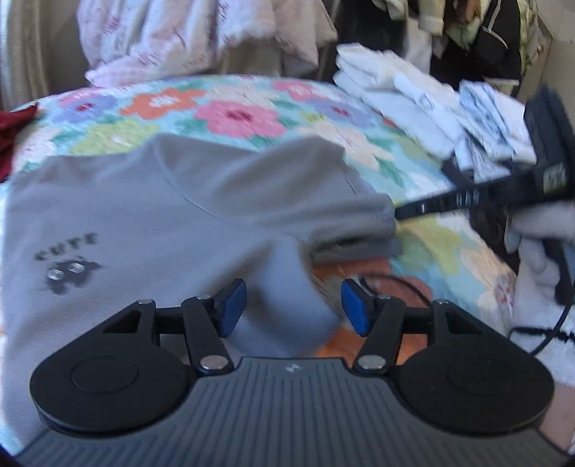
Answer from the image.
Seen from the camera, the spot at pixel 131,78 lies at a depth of 52 centimeters.
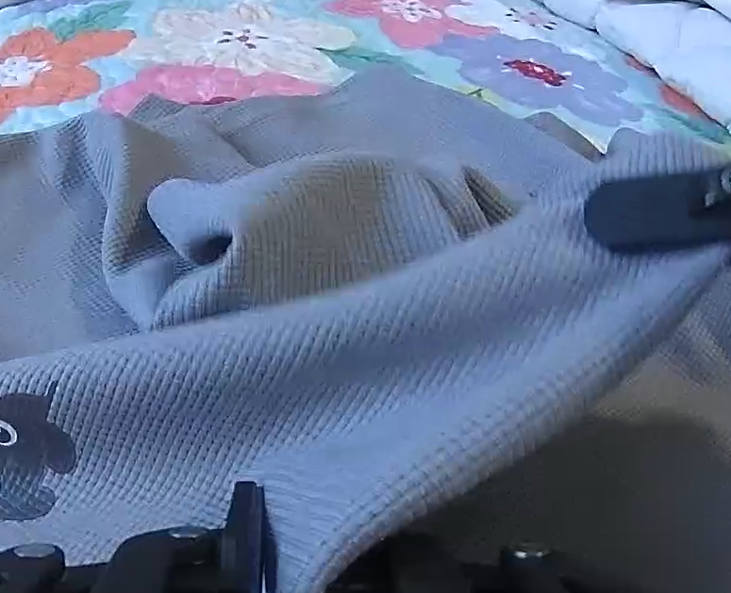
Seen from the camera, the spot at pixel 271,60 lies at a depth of 45 centimeters.
